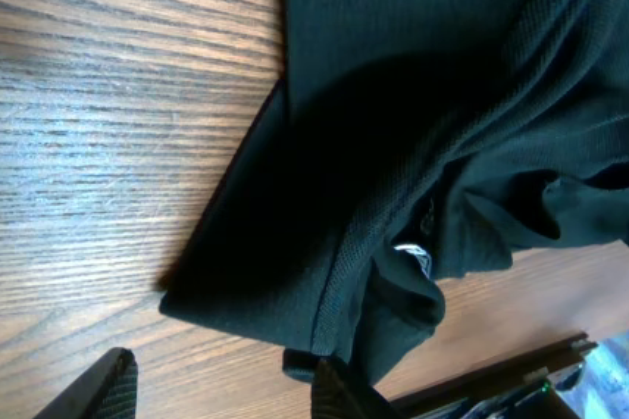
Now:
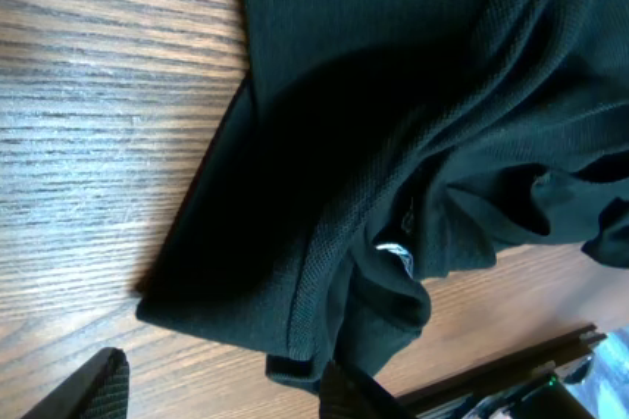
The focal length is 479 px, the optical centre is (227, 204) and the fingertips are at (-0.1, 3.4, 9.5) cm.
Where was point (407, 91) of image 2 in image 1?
[437, 97]
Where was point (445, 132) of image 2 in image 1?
[475, 137]
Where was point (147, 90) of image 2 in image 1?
[189, 87]
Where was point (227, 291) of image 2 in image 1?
[254, 286]
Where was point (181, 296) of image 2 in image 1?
[206, 290]
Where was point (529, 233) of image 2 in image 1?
[540, 236]
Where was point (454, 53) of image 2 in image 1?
[485, 63]
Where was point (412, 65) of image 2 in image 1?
[441, 72]
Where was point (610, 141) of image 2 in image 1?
[623, 150]
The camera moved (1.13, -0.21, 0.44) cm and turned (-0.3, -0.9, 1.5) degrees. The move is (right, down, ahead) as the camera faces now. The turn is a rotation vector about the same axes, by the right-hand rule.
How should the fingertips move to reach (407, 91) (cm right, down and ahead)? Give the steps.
In image 1: (437, 97)
Lens distortion: small
Corrected for the turn = (437, 97) rotated by (0.3, 0.9, -1.5) degrees = (443, 88)
Disparity in x = 443 - 407 = 36 px
Pixels from centre = 443 - 227 = 216 px
Depth = (focal length * move right - pixels from centre * move ahead) / disparity = (479 * 1.13 - 216 * 0.44) / 36 = (541.27 - 95.04) / 36 = 446.23 / 36 = 12.4 cm
Right of the camera = (x - centre x) * depth / focal length = (407 - 227) * 12.4 / 479 = 4.7 cm
Down from the camera = (y - centre y) * depth / focal length = (91 - 204) * 12.4 / 479 = -2.9 cm
Offset = (right, down, depth) - fingertips = (4.7, -2.9, 12.4) - (-0.1, 3.4, 9.5) = (4.8, -6.3, 2.9) cm
Between the fingers? no
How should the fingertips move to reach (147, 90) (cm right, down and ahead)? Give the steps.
In image 1: (189, 87)
Lens distortion: small
Corrected for the turn = (189, 87) rotated by (0.3, 0.9, -1.5) degrees = (193, 85)
Disparity in x = 193 - 147 = 46 px
Pixels from centre = 193 - 227 = -34 px
Depth = (focal length * move right - pixels from centre * move ahead) / disparity = (479 * 1.13 - (-34) * 0.44) / 46 = (541.27 - (-14.96)) / 46 = 556.23 / 46 = 12.1 cm
Right of the camera = (x - centre x) * depth / focal length = (147 - 227) * 12.1 / 479 = -2.0 cm
Down from the camera = (y - centre y) * depth / focal length = (90 - 204) * 12.1 / 479 = -2.9 cm
Offset = (right, down, depth) - fingertips = (-2.0, -2.9, 12.1) - (-0.1, 3.4, 9.5) = (-1.9, -6.3, 2.6) cm
Between the fingers? no
